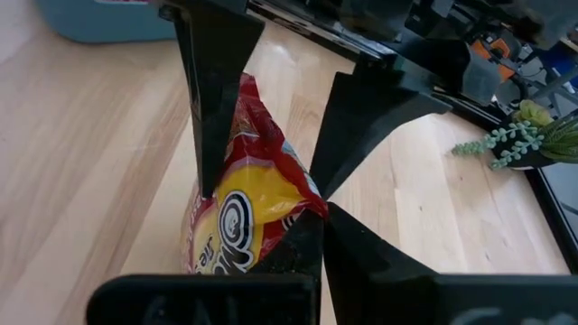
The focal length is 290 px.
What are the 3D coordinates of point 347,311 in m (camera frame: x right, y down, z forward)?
(0.014, 0.037, 0.073)

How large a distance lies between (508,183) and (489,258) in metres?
0.174

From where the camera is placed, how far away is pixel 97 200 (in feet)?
0.653

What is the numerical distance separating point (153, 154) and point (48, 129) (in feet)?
0.236

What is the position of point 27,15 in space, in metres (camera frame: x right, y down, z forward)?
(-0.228, -0.129, 0.251)

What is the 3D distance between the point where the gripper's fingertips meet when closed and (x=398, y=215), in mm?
236

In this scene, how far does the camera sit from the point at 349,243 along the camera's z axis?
7.2cm

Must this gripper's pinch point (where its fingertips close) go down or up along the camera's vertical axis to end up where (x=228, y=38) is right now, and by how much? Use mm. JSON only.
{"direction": "up", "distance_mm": 57}

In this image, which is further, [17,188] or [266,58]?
[266,58]

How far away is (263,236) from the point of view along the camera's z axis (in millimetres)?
98

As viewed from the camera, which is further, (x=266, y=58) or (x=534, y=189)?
(x=534, y=189)

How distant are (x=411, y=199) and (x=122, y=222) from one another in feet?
0.954

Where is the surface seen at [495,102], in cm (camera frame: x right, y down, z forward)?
(39.3, -12.0, 55.5)

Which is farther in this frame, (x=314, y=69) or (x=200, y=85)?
(x=314, y=69)

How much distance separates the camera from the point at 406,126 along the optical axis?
0.416m

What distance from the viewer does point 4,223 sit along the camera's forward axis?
172 millimetres

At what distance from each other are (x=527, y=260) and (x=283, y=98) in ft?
1.226

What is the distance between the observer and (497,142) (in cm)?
45.8

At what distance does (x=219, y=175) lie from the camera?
119mm

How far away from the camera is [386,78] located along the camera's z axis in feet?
0.436

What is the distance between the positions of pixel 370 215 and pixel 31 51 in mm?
333

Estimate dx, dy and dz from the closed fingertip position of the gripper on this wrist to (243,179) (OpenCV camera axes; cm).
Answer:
(-2.8, -1.3, 0.1)

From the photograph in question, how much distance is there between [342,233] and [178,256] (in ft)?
0.528

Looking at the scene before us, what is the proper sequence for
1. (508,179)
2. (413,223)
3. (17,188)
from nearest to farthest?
(17,188) → (413,223) → (508,179)

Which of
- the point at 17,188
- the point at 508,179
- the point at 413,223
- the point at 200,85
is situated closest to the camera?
the point at 200,85

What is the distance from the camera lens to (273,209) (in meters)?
0.097

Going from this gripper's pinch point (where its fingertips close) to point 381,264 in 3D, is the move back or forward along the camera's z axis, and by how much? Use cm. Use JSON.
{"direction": "back", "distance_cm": 4.8}
